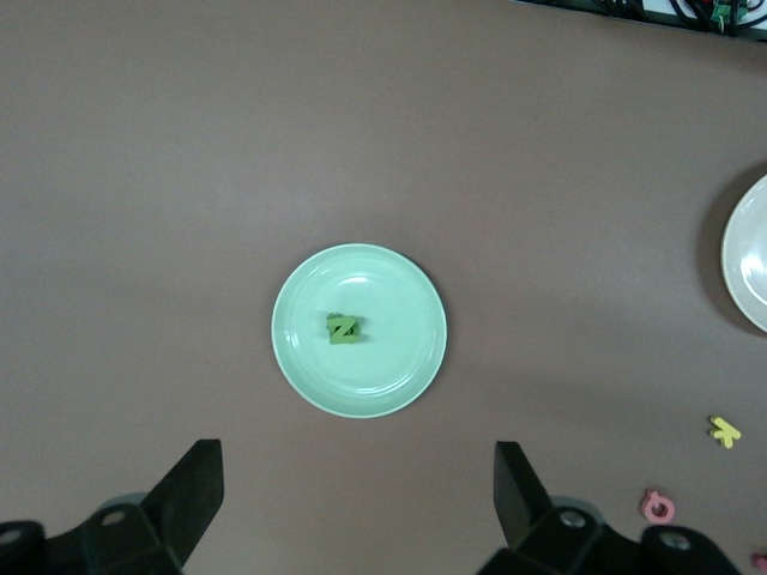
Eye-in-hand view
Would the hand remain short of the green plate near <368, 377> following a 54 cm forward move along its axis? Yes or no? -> No
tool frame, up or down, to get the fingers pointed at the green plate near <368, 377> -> Down
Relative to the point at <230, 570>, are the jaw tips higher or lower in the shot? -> Higher
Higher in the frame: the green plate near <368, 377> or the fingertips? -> The green plate near <368, 377>
